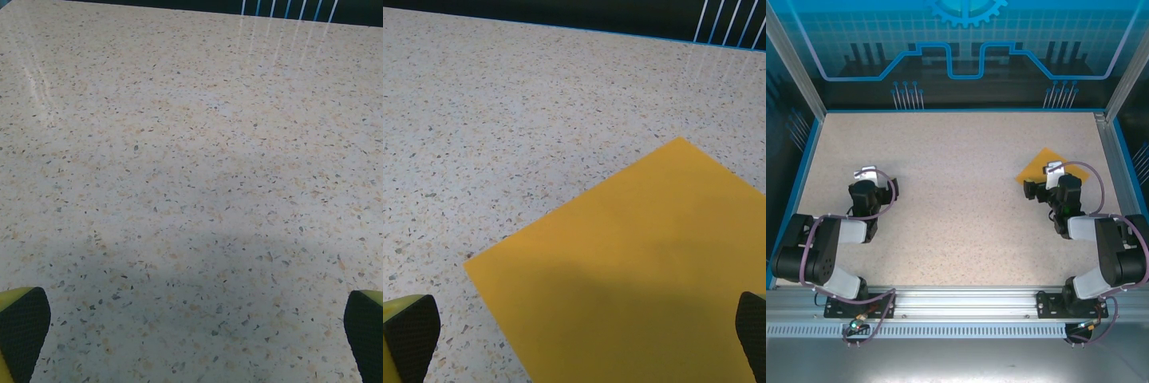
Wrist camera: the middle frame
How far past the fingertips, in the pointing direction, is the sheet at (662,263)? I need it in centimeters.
about 8.5 cm
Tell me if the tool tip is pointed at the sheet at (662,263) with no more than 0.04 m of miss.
no
